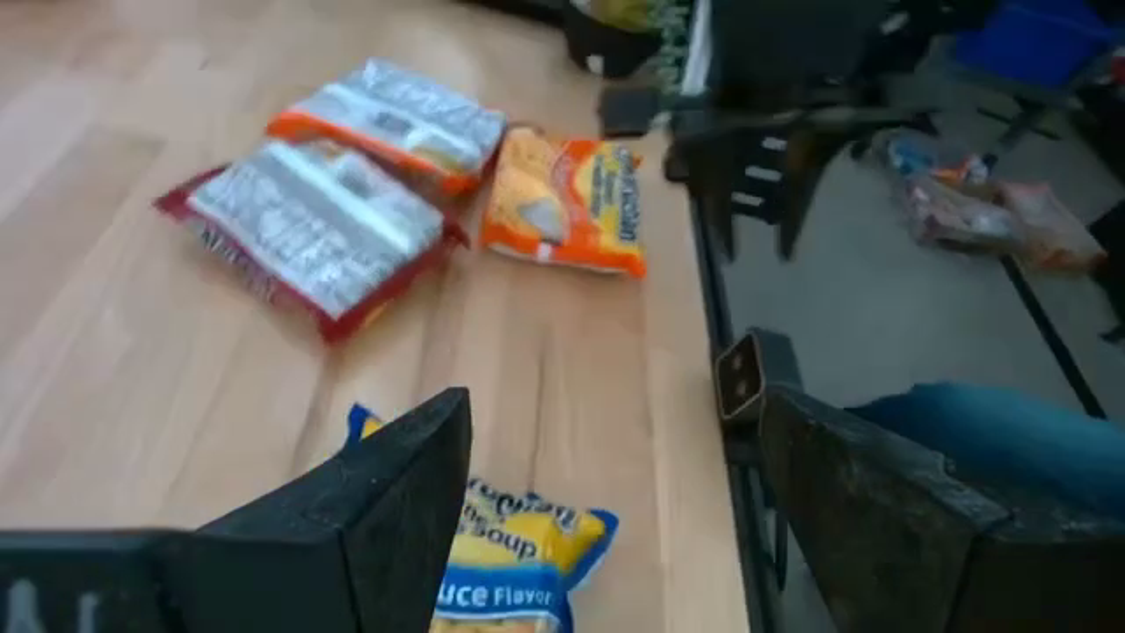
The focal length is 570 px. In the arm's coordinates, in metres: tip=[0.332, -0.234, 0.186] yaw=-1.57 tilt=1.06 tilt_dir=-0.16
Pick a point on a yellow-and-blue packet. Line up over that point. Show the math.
Yellow-and-blue packet: at (512, 561)
Spot straight below the gripper: (493, 598)
Error right in the picture ≈ 0.006 m
Error up in the picture ≈ 0.014 m
Picture right, in the arm's axes = (cos(yaw), sin(yaw)) = (cos(-1.57), sin(-1.57)) = (0.001, -1.000)
Picture up, in the arm's axes = (-sin(yaw), cos(yaw)) = (1.000, 0.001)
Move = error right · picture right + error up · picture up = 0.006 · (0.001, -1.000) + 0.014 · (1.000, 0.001) = (0.014, -0.006) m
New position = tip + move = (0.332, -0.234) + (0.014, -0.006) = (0.346, -0.240) m
Distance to move = √(0.014² + (-0.006)²) = 0.015 m
Lined up before moving (within 0.02 m)? 0.015 < 0.02, so yes
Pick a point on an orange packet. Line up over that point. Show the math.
Orange packet: at (563, 203)
Spot straight below the gripper: (493, 598)
Error right in the picture ≈ 0.027 m
Error up in the picture ≈ 0.245 m
Picture right, in the arm's axes = (cos(yaw), sin(yaw)) = (cos(-1.57), sin(-1.57)) = (0.001, -1.000)
Picture up, in the arm's axes = (-sin(yaw), cos(yaw)) = (1.000, 0.001)
Move = error right · picture right + error up · picture up = 0.027 · (0.001, -1.000) + 0.245 · (1.000, 0.001) = (0.245, -0.027) m
New position = tip + move = (0.332, -0.234) + (0.245, -0.027) = (0.577, -0.261) m
Distance to move = √(0.245² + (-0.027)²) = 0.246 m
Lined up before moving (within 0.02 m)? 0.246 ≥ 0.02, so no
